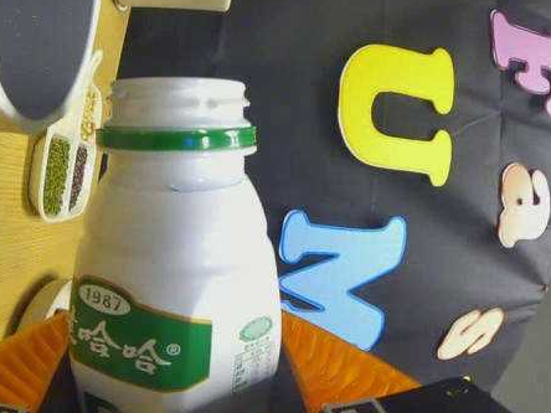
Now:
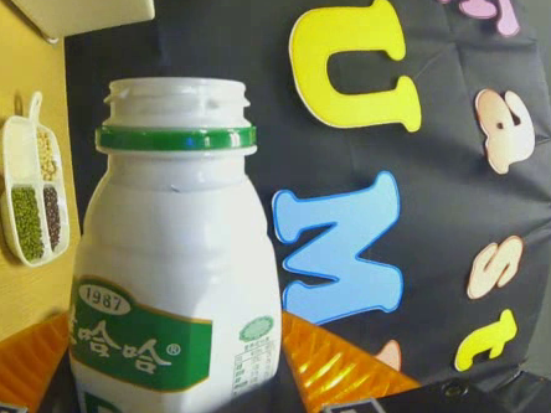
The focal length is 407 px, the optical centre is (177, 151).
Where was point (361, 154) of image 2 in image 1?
[381, 195]
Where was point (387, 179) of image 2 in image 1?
[399, 225]
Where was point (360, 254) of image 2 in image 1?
[352, 290]
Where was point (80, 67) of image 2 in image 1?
[136, 42]
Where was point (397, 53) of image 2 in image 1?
[443, 107]
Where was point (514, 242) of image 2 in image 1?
[496, 314]
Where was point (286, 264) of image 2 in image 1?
[282, 281]
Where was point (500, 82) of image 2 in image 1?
[533, 159]
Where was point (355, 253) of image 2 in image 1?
[348, 288]
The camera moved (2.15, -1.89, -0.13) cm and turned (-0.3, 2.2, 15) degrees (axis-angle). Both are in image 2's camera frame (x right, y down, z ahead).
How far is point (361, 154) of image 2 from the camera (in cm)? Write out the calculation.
In image 1: (381, 195)
Lens distortion: too large to triangulate
Estimated depth ≈ 74.2 cm
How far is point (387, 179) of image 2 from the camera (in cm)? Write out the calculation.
In image 1: (399, 225)
Lens distortion: too large to triangulate
Estimated depth ≈ 74.2 cm
